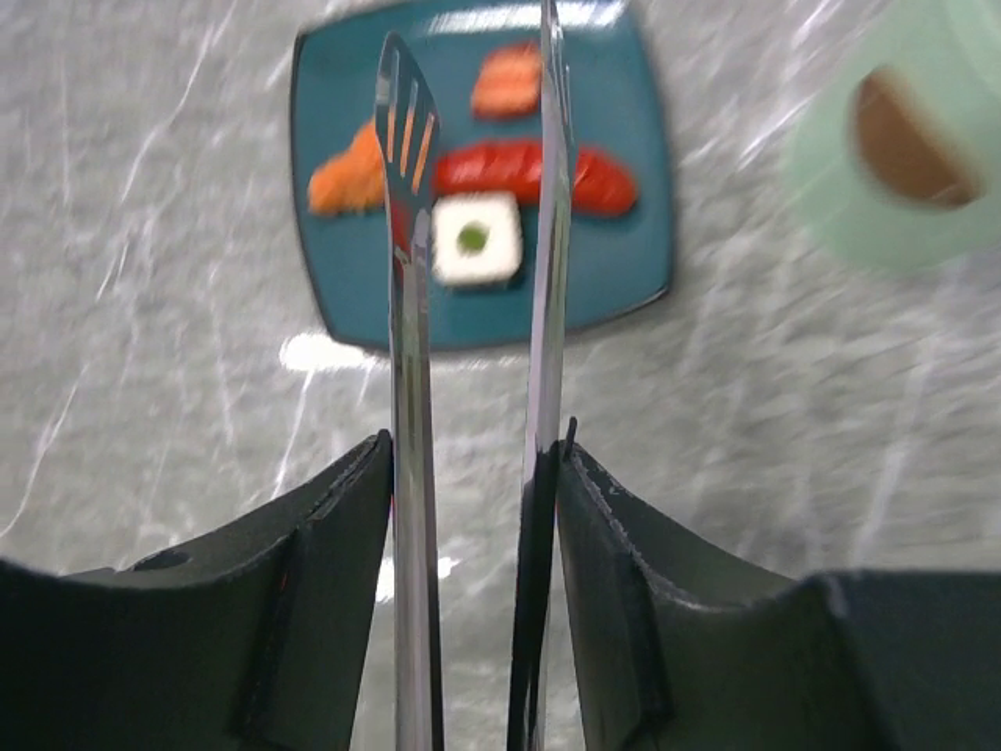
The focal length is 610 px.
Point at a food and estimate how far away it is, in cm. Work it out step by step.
Position in the image: (477, 227)
Edge pixels: (473, 196), (479, 285)
Span in pixels = √((479 − 473)² + (285 − 196)²) = 89 px
True span ≈ 4.3 cm
Depth = focal length × true span / span in pixels = 610 × 4.3 / 89 = 29.5 cm
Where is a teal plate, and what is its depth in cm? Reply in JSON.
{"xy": [620, 257], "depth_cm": 29.2}
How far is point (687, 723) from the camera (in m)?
0.057
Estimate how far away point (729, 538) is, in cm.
29.5
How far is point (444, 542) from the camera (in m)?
0.308
